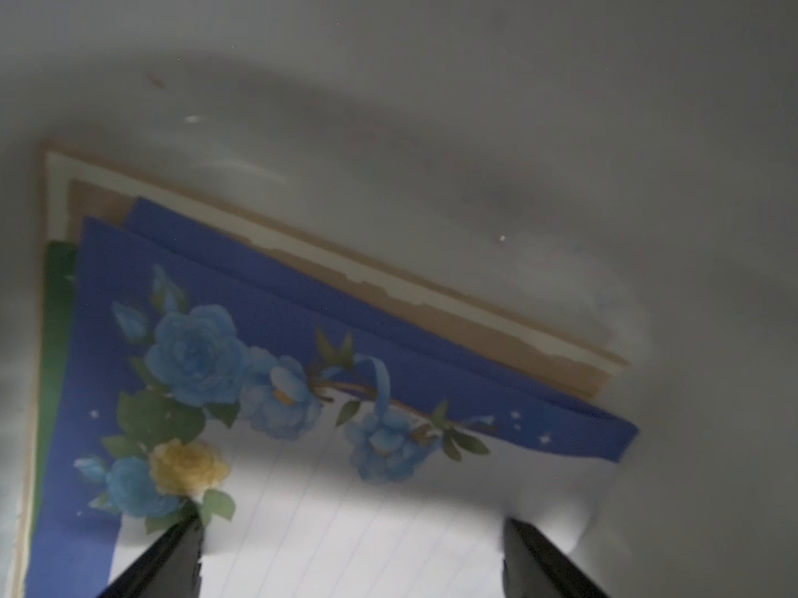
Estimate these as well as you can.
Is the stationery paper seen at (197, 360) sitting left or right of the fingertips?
Left.
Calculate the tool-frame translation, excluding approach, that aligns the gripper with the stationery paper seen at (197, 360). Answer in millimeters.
Left by 38 millimeters, then up by 43 millimeters.
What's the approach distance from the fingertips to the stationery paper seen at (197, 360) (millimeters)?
12 millimeters.
